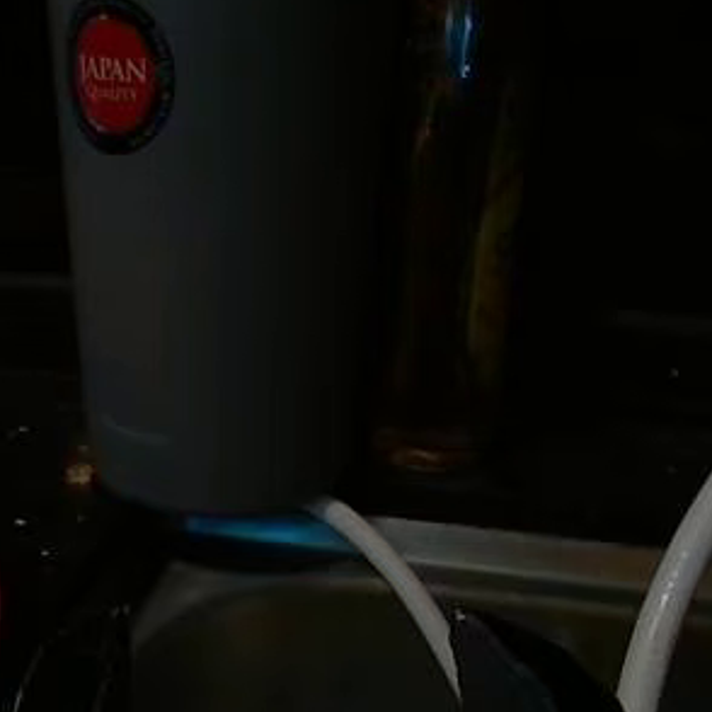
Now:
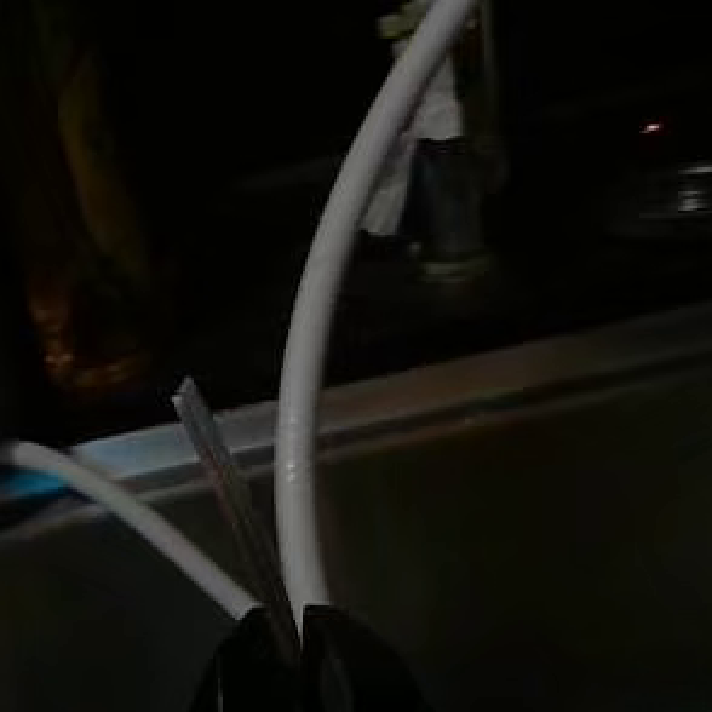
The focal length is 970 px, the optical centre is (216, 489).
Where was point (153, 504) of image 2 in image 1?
[436, 598]
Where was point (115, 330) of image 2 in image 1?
[451, 423]
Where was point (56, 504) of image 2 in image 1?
[346, 566]
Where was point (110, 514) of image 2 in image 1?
[392, 592]
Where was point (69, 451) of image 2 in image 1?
[372, 521]
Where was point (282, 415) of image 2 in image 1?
[649, 595]
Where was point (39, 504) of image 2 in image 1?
[330, 560]
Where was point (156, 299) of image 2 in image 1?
[496, 404]
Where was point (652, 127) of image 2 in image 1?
out of view
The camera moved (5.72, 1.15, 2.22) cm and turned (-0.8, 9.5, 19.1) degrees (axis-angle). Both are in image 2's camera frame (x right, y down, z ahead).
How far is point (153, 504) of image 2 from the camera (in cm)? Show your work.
In image 1: (436, 598)
Lens distortion: small
Corrected for the turn = (436, 598) rotated by (0.8, -9.5, -19.1) degrees = (295, 532)
Parallax in x = 295 − 153 = 142 px
Pixels from centre = 295 − 216 = 79 px
Depth = (focal length × move right − pixels from centre × move ahead) / parallax = (970 × 5.72 − 79 × 2.22) / 142 = (5548.4 − 175.38) / 142 = 5373.02 / 142 = 37.8 cm
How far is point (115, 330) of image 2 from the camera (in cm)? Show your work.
In image 1: (451, 423)
Lens distortion: small
Corrected for the turn = (451, 423) rotated by (0.8, -9.5, -19.1) degrees = (253, 366)
Parallax in x = 253 − 115 = 138 px
Pixels from centre = 253 − 216 = 37 px
Depth = (focal length × move right − pixels from centre × move ahead) / parallax = (970 × 5.72 − 37 × 2.22) / 138 = (5548.4 − 82.14) / 138 = 5466.26 / 138 = 39.6 cm
